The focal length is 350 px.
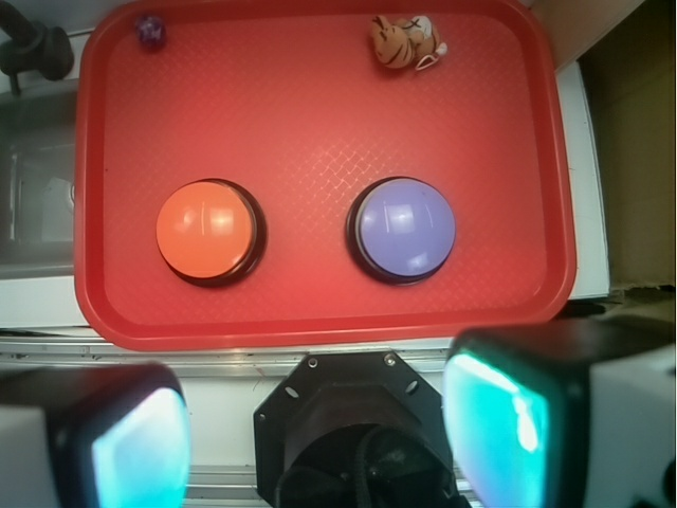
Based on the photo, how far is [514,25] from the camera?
0.980 ft

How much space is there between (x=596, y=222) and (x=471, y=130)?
14.3cm

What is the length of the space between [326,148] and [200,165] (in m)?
0.107

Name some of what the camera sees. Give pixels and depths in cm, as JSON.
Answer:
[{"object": "small purple marbled ball", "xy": [151, 31], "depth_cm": 28.8}, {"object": "same-shaped lavender-blue button", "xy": [403, 224], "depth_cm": 26.4}]

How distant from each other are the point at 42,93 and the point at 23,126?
0.036 meters

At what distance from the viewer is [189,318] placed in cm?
28.7

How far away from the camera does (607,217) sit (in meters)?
0.302

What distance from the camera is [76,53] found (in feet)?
0.986

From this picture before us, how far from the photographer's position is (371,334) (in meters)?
0.277

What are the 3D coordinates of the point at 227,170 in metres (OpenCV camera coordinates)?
(-0.079, -0.074, 0.292)

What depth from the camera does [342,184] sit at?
0.961 feet

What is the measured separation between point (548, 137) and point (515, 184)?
5.0cm

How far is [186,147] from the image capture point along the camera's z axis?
29.1 centimetres

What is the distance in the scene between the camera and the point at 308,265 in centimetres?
28.9

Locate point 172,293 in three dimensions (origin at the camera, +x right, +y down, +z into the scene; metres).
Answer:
(-0.123, 0.029, 0.287)
